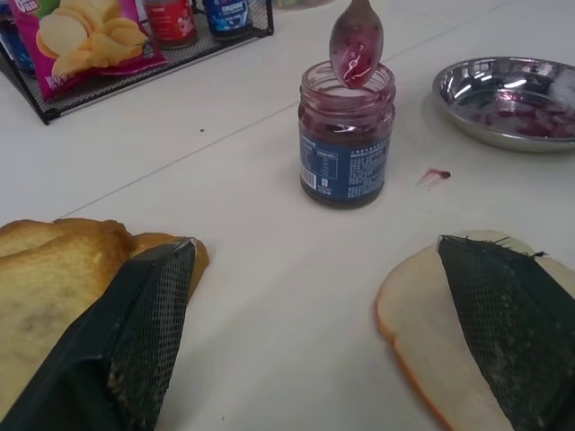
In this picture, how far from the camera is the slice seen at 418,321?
0.163 m from the camera.

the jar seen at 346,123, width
About 0.051 m across.

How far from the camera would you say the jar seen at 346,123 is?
It's 0.188 m away.

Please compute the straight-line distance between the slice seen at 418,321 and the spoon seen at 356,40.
I get 0.140 m.

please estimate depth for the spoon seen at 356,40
I'd say 0.177 m.

